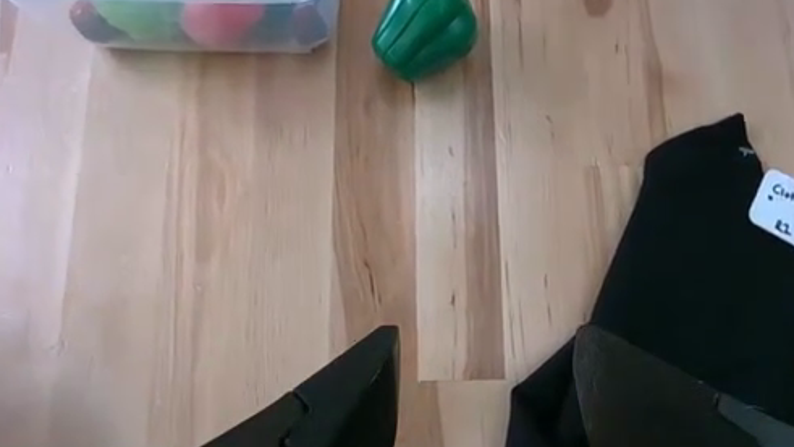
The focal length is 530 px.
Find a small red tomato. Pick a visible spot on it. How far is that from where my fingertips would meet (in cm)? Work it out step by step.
Where the fingertips would meet: at (498, 354), depth ~ 11.0 cm
Small red tomato: at (217, 23), depth ~ 25.7 cm
Forward = object depth - fingertip depth = 25.7 - 11.0 = 14.7 cm
Right of the fingertips ~ -12.5 cm
Down from the fingertips ~ -13.7 cm
Total distance = sqrt(forward**2 + right**2 + down**2) = sqrt(14.7**2 + (-12.5)**2 + (-13.7)**2) = 23.7 cm
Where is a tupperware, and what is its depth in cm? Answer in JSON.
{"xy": [135, 7], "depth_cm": 24.4}
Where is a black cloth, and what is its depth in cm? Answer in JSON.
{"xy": [717, 297], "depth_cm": 26.4}
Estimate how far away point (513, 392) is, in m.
0.26
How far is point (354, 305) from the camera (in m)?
0.26
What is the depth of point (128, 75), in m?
0.28
